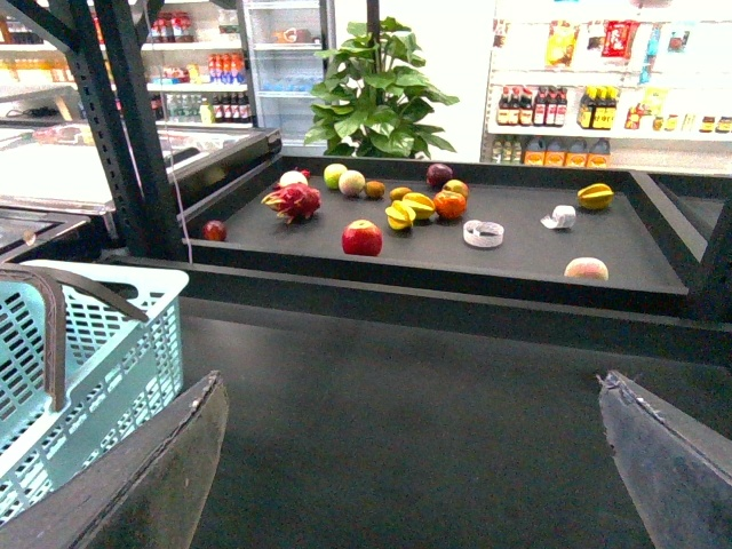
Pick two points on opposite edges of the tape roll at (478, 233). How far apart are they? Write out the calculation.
Real size ~ 9.6 cm
Edges: (464, 231), (502, 237)
Apparent size = sqrt((502 - 464)**2 + (237 - 231)**2) = 38 px
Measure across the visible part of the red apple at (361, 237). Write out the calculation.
Real size ~ 9.4 cm
Edges: (342, 237), (382, 237)
Apparent size = 382 - 342 = 40 px
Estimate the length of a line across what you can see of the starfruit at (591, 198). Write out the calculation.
Real size ~ 9.5 cm
Edges: (579, 203), (612, 191)
Apparent size = sqrt((612 - 579)**2 + (203 - 191)**2) = 35 px
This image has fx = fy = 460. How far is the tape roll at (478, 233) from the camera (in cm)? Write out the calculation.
Distance = focal length * real size / apparent size = 460 * 9.6 / 38 = 116.2 cm
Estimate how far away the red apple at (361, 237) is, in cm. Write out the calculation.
Distance = focal length * real size / apparent size = 460 * 9.4 / 40 = 108.1 cm
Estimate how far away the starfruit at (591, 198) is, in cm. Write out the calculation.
Distance = focal length * real size / apparent size = 460 * 9.5 / 35 = 124.9 cm
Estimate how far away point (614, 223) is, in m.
1.221
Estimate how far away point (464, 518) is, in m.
0.518
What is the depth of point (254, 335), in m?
0.814
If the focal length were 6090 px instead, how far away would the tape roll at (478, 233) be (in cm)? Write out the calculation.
Distance = focal length * real size / apparent size = 6090 * 9.6 / 38 = 1538.5 cm
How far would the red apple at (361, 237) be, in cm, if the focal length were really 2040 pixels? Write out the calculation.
Distance = focal length * real size / apparent size = 2040 * 9.4 / 40 = 479.4 cm
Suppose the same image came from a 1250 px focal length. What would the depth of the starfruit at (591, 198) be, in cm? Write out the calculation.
Distance = focal length * real size / apparent size = 1250 * 9.5 / 35 = 339.3 cm
